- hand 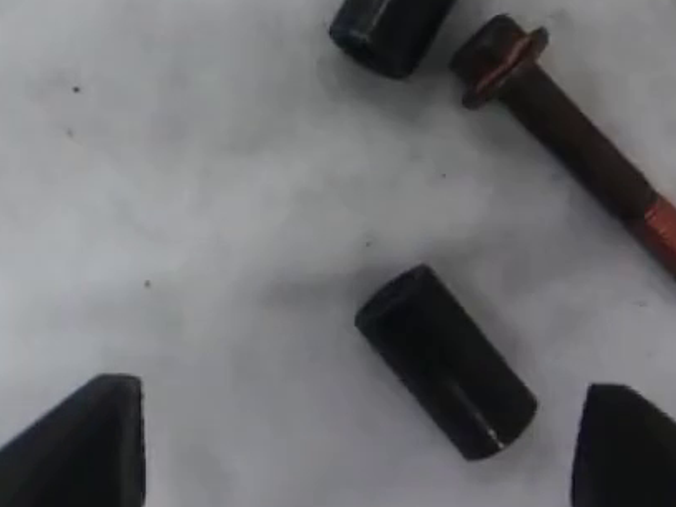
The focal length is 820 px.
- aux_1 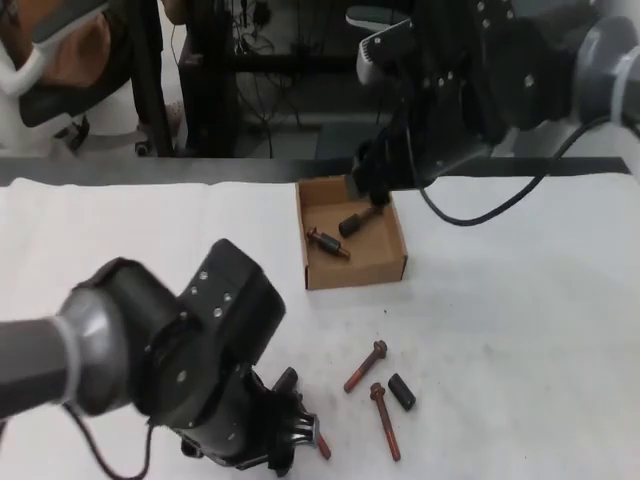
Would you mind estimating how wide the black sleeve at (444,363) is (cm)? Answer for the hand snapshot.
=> Approximately 1.7 cm
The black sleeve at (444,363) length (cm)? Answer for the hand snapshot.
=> Approximately 3.7 cm
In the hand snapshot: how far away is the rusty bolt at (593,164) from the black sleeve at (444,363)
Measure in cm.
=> Approximately 5.0 cm
